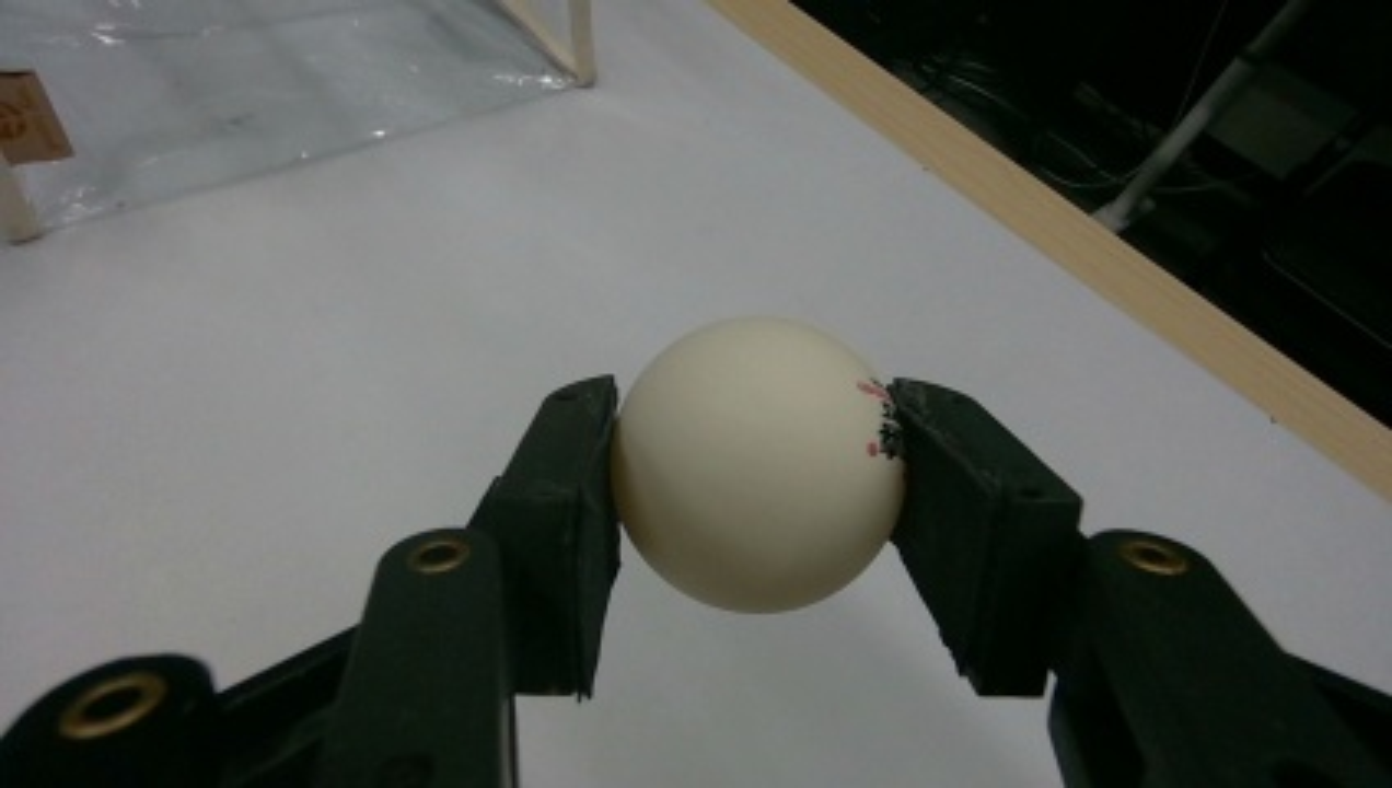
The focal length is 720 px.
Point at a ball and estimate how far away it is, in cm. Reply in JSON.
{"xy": [756, 467], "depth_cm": 8.1}
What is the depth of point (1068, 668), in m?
0.070
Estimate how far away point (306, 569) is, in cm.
20.2
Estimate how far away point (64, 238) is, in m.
0.253
